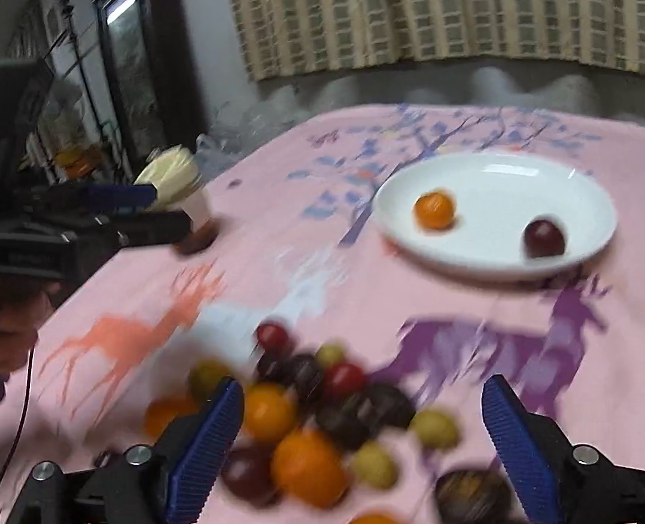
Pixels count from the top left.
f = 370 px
Prompt: So how far away from us is the spot at pixel (599, 434) in this picture? In centimeters, please. Just the number.
Response: 15.5

Prompt: From where the camera stands, is the spot at pixel (432, 194) or the spot at pixel (309, 63) closer?
Response: spot at pixel (432, 194)

Prompt: Is the camera closer to the spot at pixel (253, 259) than to the spot at pixel (242, 331)?
Response: Nope

Prompt: What distance separates the spot at pixel (277, 273) from the camera? In centimeters, please. Just the number.
Response: 37.2

Prompt: Report the depth value at the spot at pixel (559, 203). In centimeters, please. Just the number.
Response: 34.6

